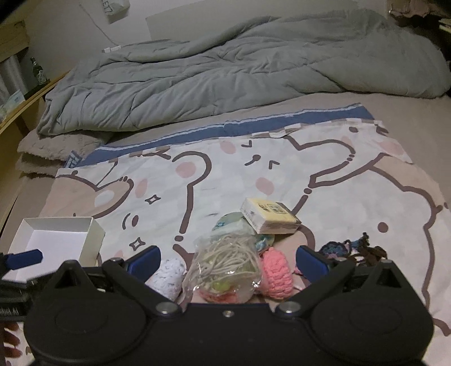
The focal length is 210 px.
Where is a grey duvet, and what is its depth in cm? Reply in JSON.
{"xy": [267, 60], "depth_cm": 57.0}
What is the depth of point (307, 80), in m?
0.560
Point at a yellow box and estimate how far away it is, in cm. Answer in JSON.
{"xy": [268, 216], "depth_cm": 26.2}
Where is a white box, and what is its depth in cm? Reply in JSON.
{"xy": [61, 239], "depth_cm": 37.2}
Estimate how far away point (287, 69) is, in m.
0.560
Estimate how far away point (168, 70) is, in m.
0.664
